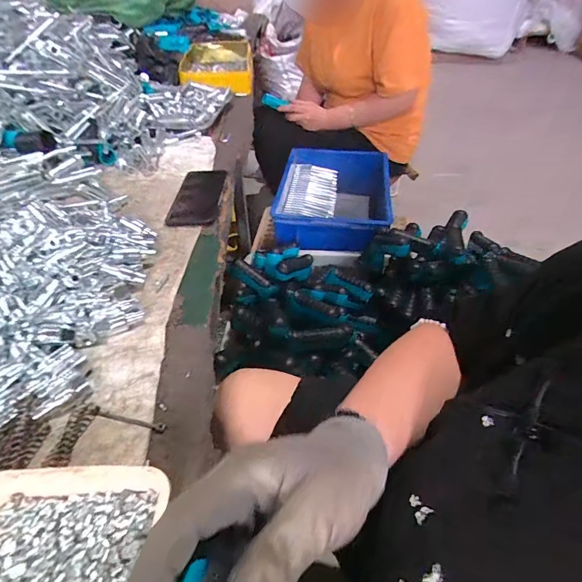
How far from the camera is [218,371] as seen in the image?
68.3 cm

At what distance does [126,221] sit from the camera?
1.861ft

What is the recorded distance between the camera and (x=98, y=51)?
0.89m

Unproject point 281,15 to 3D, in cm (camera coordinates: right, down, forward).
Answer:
(-6.2, -172.5, 242.4)

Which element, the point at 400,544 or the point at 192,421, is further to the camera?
the point at 192,421

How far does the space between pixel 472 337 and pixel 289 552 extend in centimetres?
22.5

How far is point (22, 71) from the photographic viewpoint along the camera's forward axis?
0.71 metres

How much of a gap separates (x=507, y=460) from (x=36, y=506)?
334 millimetres

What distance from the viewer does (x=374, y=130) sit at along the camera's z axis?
1.22m

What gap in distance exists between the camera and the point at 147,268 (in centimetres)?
52.7

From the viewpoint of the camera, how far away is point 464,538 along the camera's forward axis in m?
0.22

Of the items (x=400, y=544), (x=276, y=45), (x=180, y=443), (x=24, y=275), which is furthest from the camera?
(x=276, y=45)

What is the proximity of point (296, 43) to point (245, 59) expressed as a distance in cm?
83.6

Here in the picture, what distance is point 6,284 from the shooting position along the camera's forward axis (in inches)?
16.36

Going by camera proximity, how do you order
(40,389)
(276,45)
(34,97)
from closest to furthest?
(40,389), (34,97), (276,45)

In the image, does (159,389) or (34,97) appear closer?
(159,389)

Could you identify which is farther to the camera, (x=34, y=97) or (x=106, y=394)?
(x=34, y=97)

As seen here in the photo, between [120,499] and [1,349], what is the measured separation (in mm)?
214

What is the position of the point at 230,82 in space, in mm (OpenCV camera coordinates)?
(-165, -569, 1058)

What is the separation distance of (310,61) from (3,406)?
1.32 meters

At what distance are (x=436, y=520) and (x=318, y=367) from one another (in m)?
0.47

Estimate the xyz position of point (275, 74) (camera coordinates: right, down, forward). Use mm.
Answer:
(-83, -1182, 2112)

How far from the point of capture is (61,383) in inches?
14.92
